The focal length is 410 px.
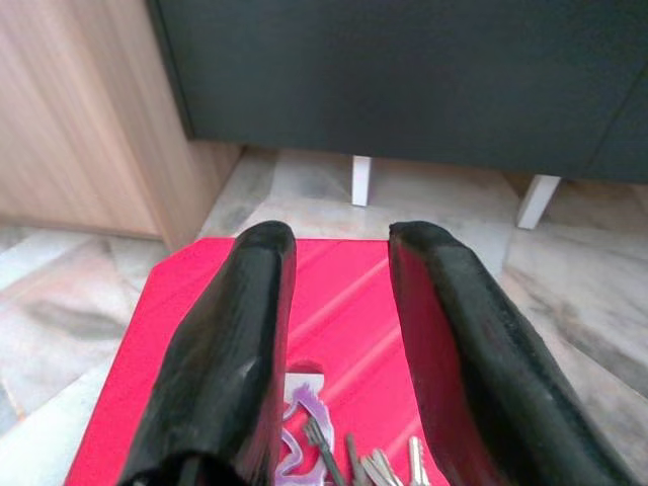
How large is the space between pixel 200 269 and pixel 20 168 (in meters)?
0.68

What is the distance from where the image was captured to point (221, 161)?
1.04 metres

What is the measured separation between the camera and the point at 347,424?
24.4 cm

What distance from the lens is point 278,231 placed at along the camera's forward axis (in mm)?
82

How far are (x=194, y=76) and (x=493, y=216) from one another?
744 mm

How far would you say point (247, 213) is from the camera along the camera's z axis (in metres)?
1.03

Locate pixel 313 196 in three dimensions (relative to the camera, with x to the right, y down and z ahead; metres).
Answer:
(-0.027, -0.106, 1.076)

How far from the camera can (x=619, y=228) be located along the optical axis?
96.3cm

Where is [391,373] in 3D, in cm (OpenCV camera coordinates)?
(4.4, 8.8, 26.7)

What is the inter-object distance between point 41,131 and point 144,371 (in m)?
0.63

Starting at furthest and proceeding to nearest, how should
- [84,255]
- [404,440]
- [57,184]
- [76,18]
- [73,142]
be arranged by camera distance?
[84,255] > [57,184] > [73,142] > [76,18] > [404,440]

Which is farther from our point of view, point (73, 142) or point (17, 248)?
point (17, 248)

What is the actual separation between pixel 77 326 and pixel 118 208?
250 mm

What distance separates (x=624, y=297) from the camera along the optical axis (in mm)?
836

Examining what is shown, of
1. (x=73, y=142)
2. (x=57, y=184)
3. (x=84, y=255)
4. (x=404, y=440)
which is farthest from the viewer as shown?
(x=84, y=255)

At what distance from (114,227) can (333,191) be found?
1.734ft

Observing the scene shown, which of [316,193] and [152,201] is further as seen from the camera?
[316,193]

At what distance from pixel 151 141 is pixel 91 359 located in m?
0.42

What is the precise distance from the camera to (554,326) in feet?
2.61

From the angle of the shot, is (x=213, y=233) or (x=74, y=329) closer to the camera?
(x=74, y=329)

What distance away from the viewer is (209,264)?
13.26 inches

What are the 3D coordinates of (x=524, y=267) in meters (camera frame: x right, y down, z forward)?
(0.439, 0.066, 0.893)

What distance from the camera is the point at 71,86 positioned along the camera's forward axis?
62.2 centimetres
